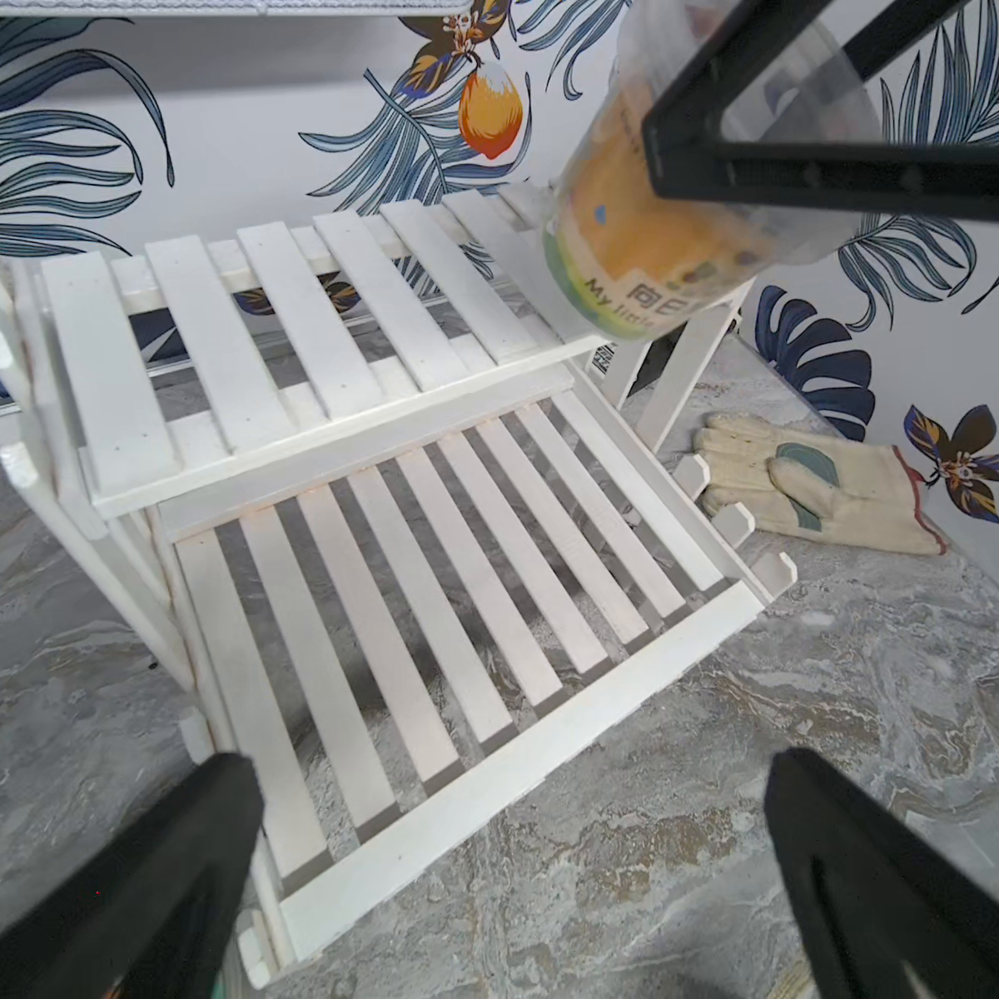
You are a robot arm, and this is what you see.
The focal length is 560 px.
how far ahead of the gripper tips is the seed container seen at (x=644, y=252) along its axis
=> I'd say 109 mm.
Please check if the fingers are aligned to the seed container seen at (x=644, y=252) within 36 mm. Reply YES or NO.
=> NO
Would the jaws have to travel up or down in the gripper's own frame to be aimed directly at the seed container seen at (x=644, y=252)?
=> It's up in the gripper's frame.
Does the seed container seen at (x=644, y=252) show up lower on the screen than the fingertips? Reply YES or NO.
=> NO.
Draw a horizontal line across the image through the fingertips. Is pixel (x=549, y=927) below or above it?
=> Pixel (x=549, y=927) appears below the fingertips in the image.
